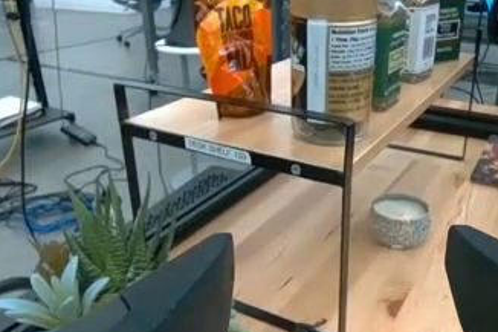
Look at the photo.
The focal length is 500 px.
[request] Would moving the gripper 100 mm in its pointing direction leave it still before the green-lidded jar at pixel [391, 13]? True or false?
[reply] true
[request] Tell me the sideways distance I'd have to cover to line up with the green-lidded jar at pixel [391, 13].
[reply] Probably 64 mm to the right.
[request] What's the tool-frame vertical offset between the gripper's line and the green-lidded jar at pixel [391, 13]?
[reply] The green-lidded jar at pixel [391, 13] is 39 mm up.
